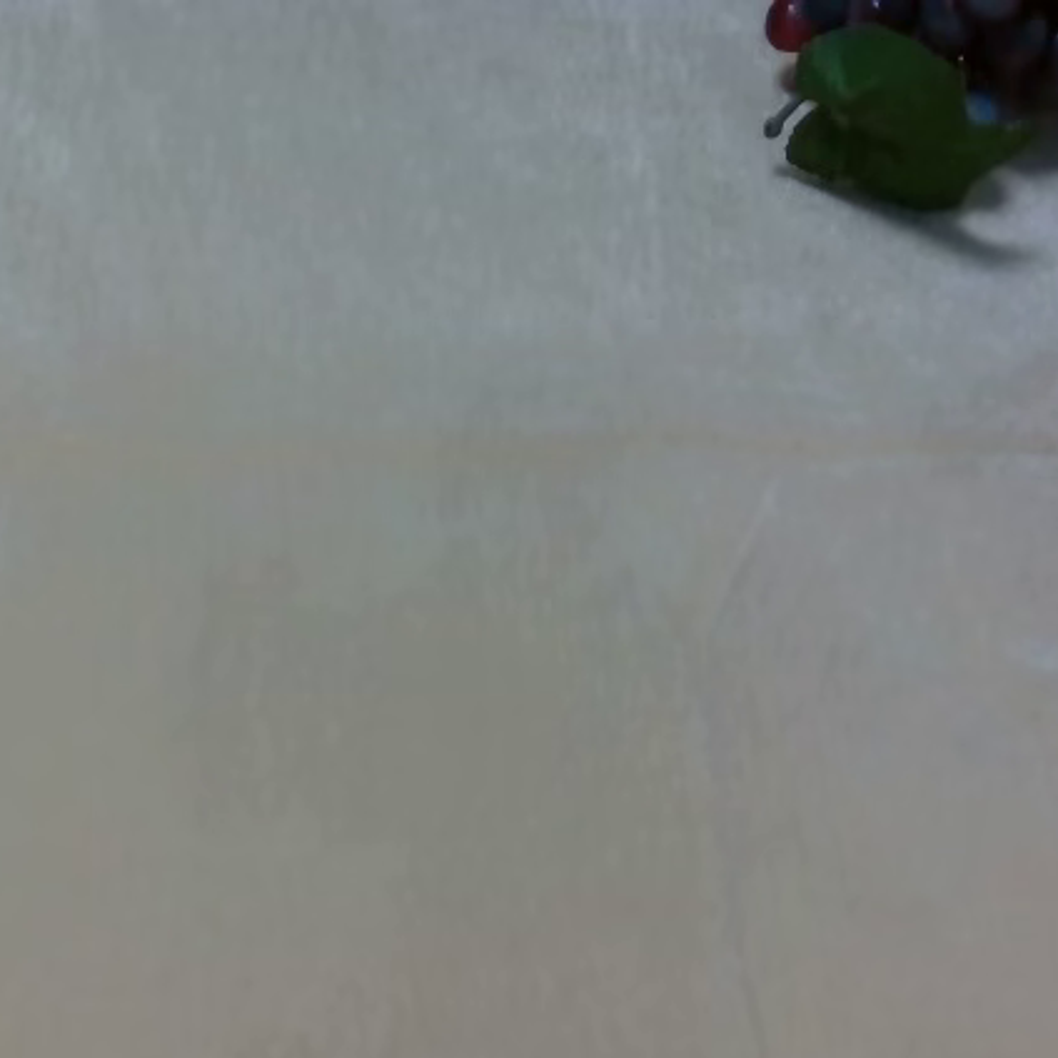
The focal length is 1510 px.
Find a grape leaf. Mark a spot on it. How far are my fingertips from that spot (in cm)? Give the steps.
Where the fingertips would meet: at (446, 976), depth ~ 12.4 cm
Grape leaf: at (897, 121), depth ~ 43.6 cm
Ahead = object depth - fingertip depth = 43.6 - 12.4 = 31.2 cm
Right of the fingertips ~ 13.7 cm
Down from the fingertips ~ -16.9 cm
Total distance = sqrt(ahead**2 + right**2 + down**2) = sqrt(31.2**2 + 13.7**2 + (-16.9)**2) = 38.0 cm
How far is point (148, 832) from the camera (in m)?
0.348
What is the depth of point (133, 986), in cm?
32.6
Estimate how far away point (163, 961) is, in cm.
32.9
